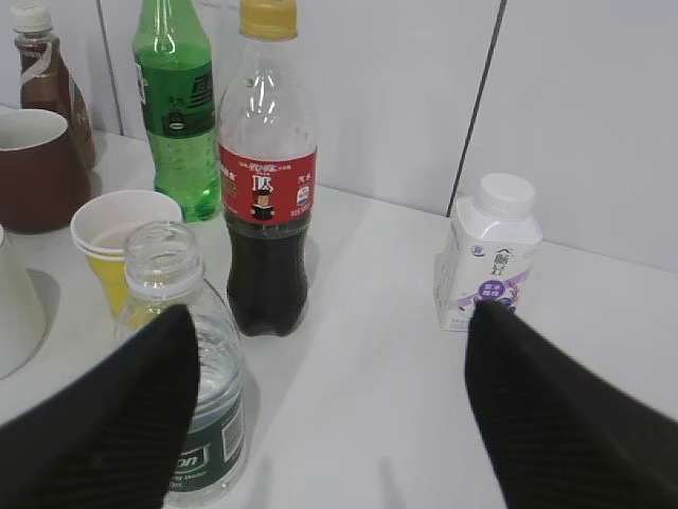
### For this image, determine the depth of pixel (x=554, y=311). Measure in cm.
About 46 cm

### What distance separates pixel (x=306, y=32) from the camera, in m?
About 0.51 m

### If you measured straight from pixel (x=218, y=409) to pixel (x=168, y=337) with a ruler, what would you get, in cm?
About 15 cm

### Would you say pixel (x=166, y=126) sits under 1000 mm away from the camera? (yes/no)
Yes

